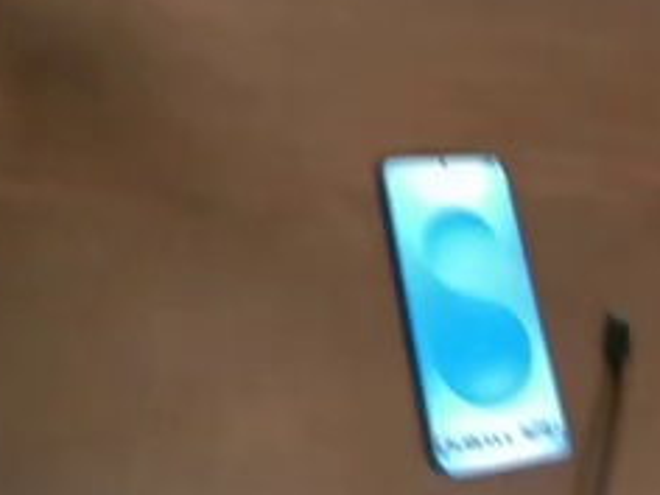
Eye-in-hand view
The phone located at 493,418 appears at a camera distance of 44.3 centimeters.
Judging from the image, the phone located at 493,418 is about 16.0 centimeters long.
